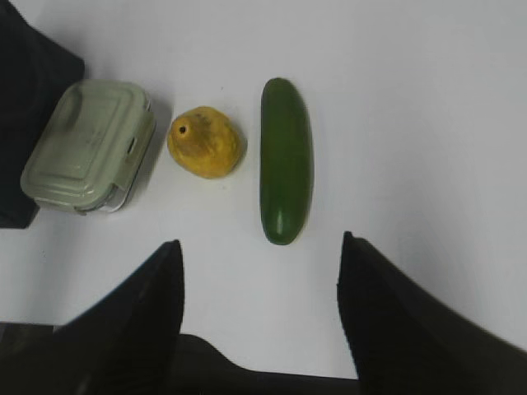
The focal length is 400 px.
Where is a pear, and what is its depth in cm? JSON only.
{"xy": [206, 141], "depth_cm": 36.9}
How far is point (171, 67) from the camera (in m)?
0.50
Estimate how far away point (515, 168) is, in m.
0.36
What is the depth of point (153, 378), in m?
0.09
